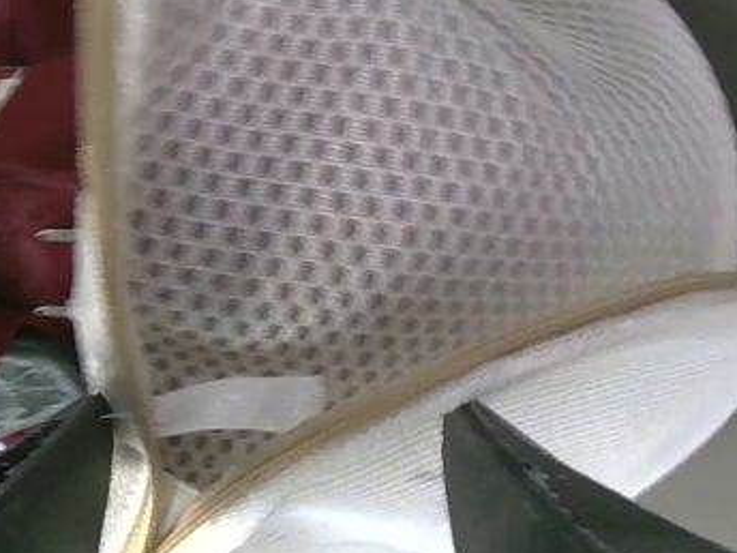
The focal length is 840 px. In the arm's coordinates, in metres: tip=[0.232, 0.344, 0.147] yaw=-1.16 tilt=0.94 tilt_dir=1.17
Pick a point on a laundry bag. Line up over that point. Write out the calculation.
Laundry bag: pixel (405, 178)
Spot straight below the gripper: (276, 412)
Offset right in the image ≈ 0.021 m
Offset up in the image ≈ 0.042 m
Image right, in the arm's axes = (cos(yaw), sin(yaw)) = (cos(-1.16), sin(-1.16)) = (0.399, -0.917)
Image up, in the arm's axes = (-sin(yaw), cos(yaw)) = (0.917, 0.399)
Move = offset right · image right + offset up · image up = 0.021 · (0.399, -0.917) + 0.042 · (0.917, 0.399) = (0.047, -0.002) m
New position = tip + move = (0.232, 0.344) + (0.047, -0.002) = (0.279, 0.342) m
Distance to move = √(0.047² + (-0.002)²) = 0.047 m
Lined up before moving (within 0.02 m)? 0.047 ≥ 0.02, so no
